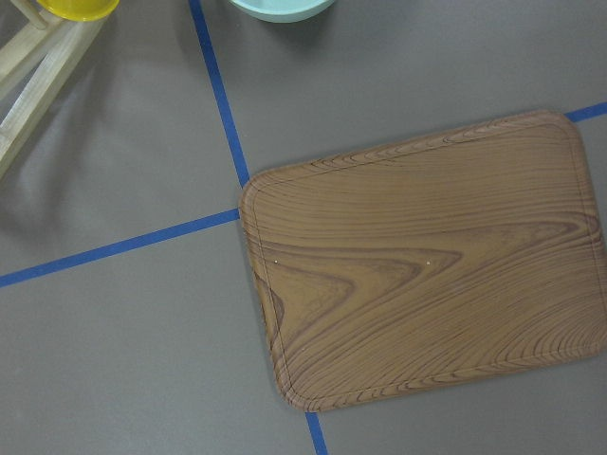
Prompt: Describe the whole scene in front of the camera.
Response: A rectangular item with a wood-grain surface and rounded corners lies on a grey surface marked with crossing blue lines. Parts of a pale rounded object and a yellow object show at the top edge, and light wooden bars are at the upper left.

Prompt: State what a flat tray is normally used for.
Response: A tray is normally used for carrying or holding items such as food and drinks.

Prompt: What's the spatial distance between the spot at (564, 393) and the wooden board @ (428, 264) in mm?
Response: 167 mm or so.

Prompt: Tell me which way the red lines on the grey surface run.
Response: The lines on the grey surface are blue, not red, and they run in two directions that cross each other.

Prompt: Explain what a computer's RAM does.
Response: RAM temporarily holds the data and programs that the computer is actively using.

